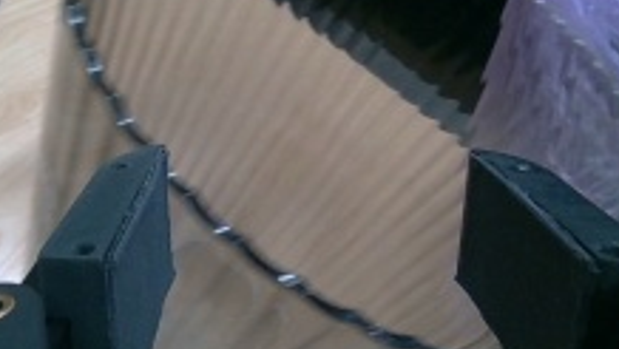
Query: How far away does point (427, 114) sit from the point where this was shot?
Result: approx. 26.3 centimeters
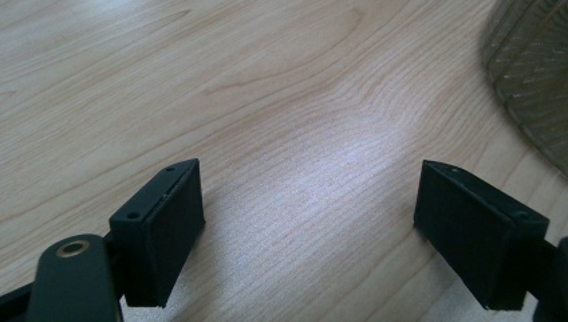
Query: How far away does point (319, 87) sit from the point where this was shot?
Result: approx. 13.2 centimeters
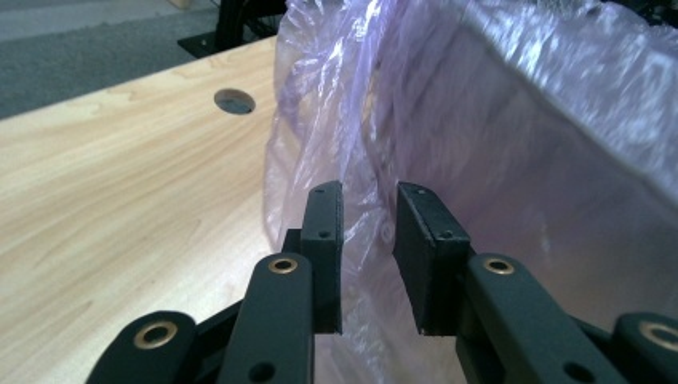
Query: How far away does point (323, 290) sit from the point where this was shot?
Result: approx. 8.0 centimeters
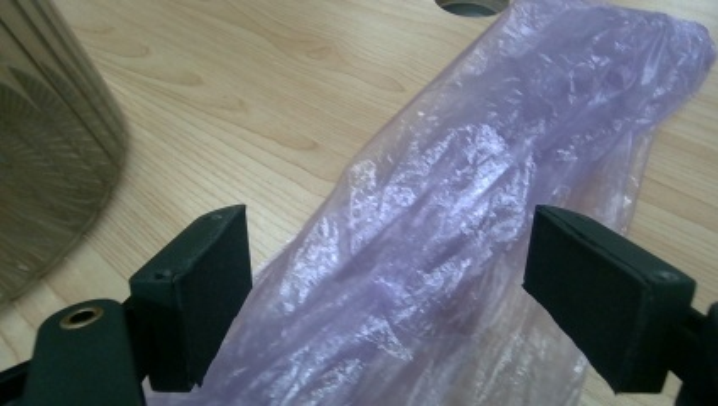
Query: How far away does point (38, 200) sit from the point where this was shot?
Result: approx. 12.9 centimeters
